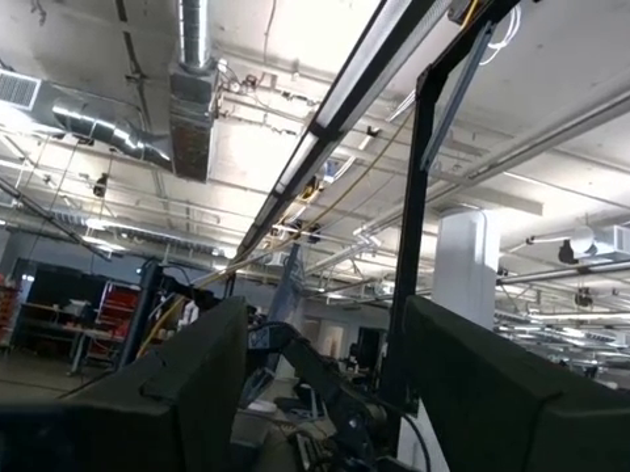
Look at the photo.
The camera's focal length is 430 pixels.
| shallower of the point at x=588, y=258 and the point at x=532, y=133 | point at x=532, y=133 |
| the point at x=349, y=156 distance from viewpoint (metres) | 3.89 |
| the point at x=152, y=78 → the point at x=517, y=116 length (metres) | 2.69 |
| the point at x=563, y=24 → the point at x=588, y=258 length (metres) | 2.92 |
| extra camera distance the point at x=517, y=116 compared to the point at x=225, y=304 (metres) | 2.99 |
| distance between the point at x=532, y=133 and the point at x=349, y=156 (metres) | 1.46 |
